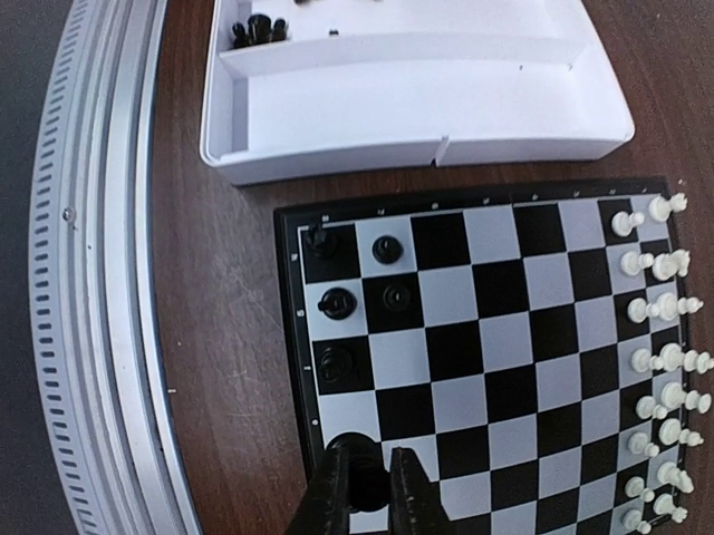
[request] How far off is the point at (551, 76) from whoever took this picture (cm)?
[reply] 23.8 cm
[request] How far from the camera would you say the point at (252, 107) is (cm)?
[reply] 23.5 cm
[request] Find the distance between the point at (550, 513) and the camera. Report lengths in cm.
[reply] 19.2 cm
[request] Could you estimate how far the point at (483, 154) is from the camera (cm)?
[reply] 21.6 cm
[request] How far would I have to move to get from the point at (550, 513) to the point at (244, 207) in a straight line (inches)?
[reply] 11.2 in
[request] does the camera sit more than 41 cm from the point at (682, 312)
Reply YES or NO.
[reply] NO
